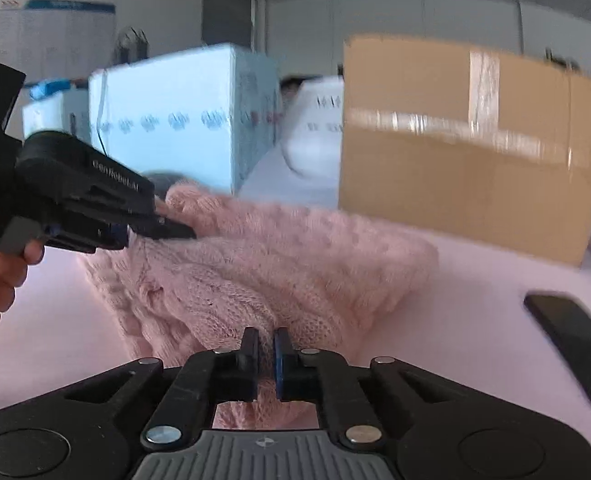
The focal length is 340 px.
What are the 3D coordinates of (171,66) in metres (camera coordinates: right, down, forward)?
(-0.235, -0.347, 0.580)

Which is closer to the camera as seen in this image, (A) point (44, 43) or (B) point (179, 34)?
(A) point (44, 43)

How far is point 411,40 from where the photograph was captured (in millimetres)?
404

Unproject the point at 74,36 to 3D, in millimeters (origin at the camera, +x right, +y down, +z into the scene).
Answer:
(-1828, -1802, 2079)

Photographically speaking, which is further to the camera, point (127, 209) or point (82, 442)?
point (127, 209)

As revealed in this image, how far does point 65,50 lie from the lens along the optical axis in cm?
205.6

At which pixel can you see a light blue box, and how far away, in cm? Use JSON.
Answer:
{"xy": [182, 119], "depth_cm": 60.4}

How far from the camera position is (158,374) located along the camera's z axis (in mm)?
77

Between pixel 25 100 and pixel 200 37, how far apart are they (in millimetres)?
2271

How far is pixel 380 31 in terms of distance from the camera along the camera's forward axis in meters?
3.652

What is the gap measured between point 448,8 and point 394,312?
4477 mm

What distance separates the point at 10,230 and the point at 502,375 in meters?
0.323

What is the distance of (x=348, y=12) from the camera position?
3.733 m

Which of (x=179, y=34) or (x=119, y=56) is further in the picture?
(x=179, y=34)

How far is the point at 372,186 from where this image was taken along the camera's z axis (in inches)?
19.72

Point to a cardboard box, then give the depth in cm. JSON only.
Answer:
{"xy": [469, 146], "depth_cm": 41.4}

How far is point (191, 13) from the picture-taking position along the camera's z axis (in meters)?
3.218

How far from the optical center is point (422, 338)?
241 mm

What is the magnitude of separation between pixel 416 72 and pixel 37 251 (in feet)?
1.567

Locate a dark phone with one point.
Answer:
(583, 347)
